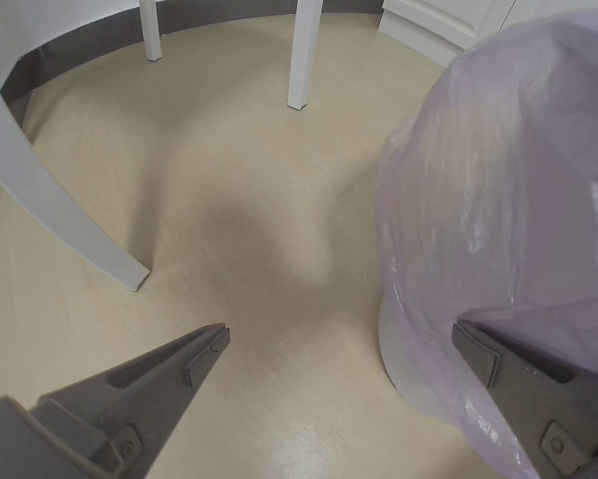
The 3D distance between the surface at (231, 302) and the surface at (167, 157) comes to 20.7 cm.
Comparing how far the surface at (167, 157) and the surface at (247, 59) are from the camera, the nearer is the surface at (167, 157).
From where the picture was taken, the surface at (263, 243) is about 25.2 cm away.
